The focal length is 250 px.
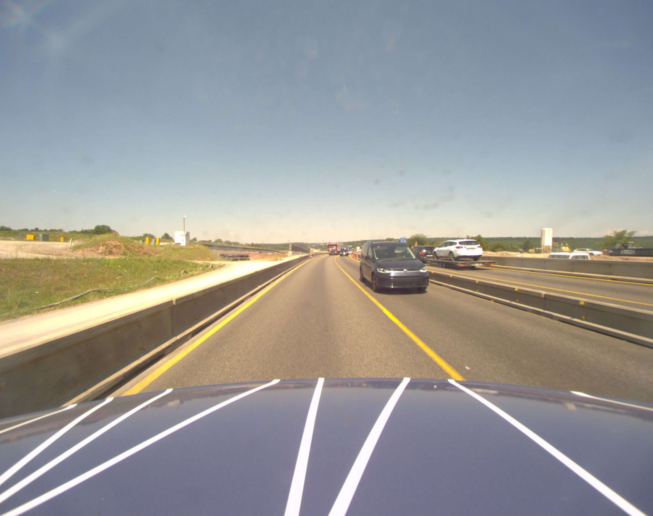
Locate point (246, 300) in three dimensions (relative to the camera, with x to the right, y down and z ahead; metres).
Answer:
(-2.57, 1.33, 8.01)

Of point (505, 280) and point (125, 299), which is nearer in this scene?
point (125, 299)

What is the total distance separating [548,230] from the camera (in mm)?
77456

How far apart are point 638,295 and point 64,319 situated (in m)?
16.9

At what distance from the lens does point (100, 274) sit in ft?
48.3

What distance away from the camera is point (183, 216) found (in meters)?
51.9

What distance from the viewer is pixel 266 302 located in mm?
8220

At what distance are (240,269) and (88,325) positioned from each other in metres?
18.7

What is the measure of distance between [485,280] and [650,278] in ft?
16.3

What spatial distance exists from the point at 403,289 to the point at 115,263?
19965 millimetres

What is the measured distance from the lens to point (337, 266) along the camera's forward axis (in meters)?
24.8

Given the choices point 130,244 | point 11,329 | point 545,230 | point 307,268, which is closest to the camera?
point 11,329

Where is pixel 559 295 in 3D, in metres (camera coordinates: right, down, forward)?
(7.38, 1.19, 8.22)

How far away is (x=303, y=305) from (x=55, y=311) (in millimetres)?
8504

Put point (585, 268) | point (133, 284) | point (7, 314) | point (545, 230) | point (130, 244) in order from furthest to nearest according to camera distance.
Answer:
1. point (545, 230)
2. point (130, 244)
3. point (133, 284)
4. point (585, 268)
5. point (7, 314)

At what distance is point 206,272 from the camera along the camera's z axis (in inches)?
869

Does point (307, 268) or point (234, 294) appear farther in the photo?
point (307, 268)

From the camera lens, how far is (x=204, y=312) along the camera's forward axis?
17.5 ft

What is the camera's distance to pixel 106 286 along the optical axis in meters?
13.5

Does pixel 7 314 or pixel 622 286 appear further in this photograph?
pixel 622 286

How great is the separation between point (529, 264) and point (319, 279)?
39.4 feet

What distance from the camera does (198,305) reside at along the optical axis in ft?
16.9

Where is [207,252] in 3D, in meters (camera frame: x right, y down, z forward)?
(-23.88, -1.15, 49.90)
